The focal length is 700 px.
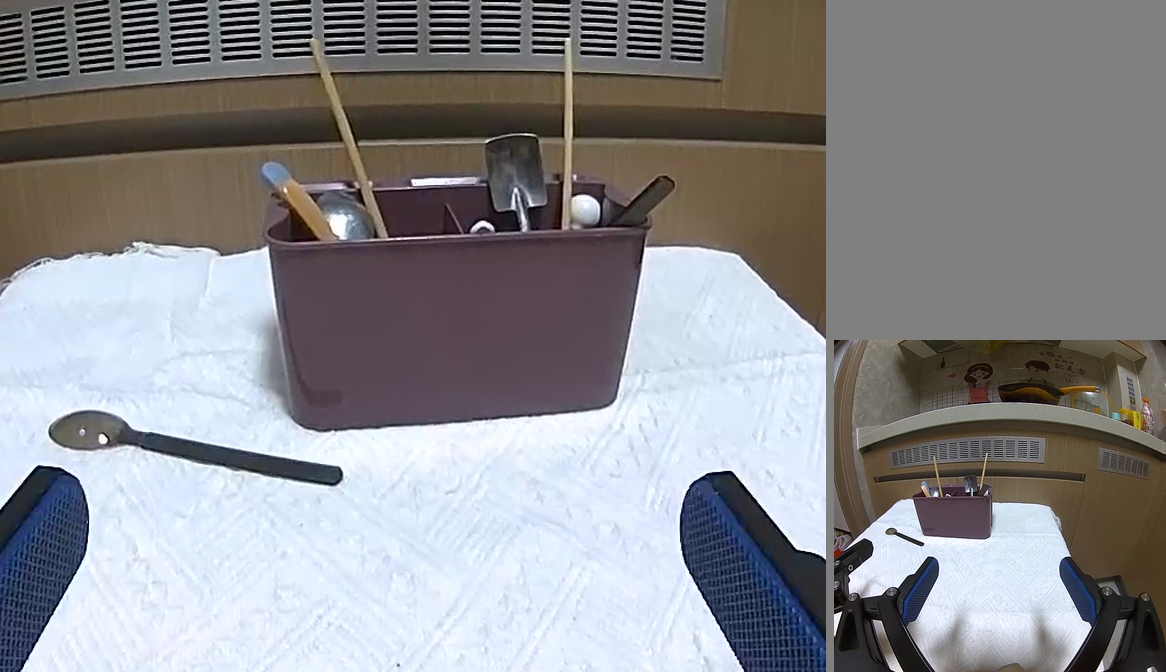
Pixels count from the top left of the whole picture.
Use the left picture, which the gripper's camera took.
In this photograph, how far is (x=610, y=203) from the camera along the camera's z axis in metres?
0.370

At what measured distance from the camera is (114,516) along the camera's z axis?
0.303m

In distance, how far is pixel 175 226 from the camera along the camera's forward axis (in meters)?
0.536

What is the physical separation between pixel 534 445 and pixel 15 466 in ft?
0.897

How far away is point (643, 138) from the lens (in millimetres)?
533

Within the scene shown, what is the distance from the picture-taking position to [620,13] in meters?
0.472

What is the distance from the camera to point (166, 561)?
0.926ft

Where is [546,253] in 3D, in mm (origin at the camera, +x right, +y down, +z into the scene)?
(63, -38, 328)

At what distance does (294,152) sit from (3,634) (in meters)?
0.475

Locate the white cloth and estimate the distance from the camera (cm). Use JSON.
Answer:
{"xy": [380, 634], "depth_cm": 25.6}

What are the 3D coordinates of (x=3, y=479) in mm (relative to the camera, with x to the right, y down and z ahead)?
(-211, 80, 316)

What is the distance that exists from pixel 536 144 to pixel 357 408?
0.176 meters

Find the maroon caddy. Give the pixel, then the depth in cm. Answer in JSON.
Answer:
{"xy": [454, 315], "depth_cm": 33.9}

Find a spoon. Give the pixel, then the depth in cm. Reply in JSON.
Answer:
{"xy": [186, 448], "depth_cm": 34.8}

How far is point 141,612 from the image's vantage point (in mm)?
257

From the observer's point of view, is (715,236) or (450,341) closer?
(450,341)

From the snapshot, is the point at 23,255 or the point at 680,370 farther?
the point at 23,255

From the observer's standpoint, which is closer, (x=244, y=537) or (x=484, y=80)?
(x=244, y=537)

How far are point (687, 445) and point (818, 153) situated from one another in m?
0.358

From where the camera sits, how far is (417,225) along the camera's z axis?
39.2cm
